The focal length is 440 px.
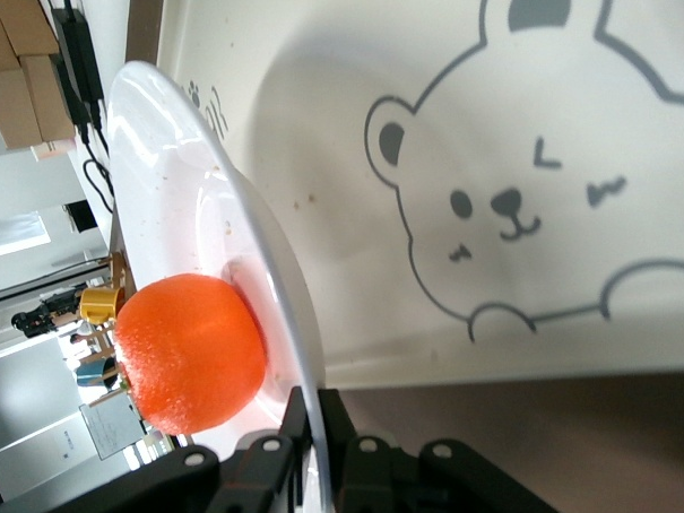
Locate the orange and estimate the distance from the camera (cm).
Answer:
(190, 353), 18.9 cm

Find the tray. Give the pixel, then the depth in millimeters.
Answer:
[574,129], 112 millimeters

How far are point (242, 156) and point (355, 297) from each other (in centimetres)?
12.6

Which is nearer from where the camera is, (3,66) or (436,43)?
(436,43)

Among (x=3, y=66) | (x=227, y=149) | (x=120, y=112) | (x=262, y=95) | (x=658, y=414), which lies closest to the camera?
(x=658, y=414)

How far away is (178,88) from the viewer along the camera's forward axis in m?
0.152

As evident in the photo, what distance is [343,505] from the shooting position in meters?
0.089

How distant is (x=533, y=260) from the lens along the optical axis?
13.5cm

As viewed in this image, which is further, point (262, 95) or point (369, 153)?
point (262, 95)

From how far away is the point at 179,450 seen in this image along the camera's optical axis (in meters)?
0.113

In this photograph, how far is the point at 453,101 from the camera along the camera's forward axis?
0.140 meters

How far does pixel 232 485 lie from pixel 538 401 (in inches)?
4.40

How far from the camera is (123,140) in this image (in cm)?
22.1

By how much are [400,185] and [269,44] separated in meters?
0.107

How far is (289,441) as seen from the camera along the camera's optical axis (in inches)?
4.79

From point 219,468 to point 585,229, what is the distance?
4.62 inches

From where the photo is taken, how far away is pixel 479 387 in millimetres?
178

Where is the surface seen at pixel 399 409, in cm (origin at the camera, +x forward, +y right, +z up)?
(23.4, 3.1, -8.2)

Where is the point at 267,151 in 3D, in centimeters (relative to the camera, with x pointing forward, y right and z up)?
(25.7, -4.4, 6.1)
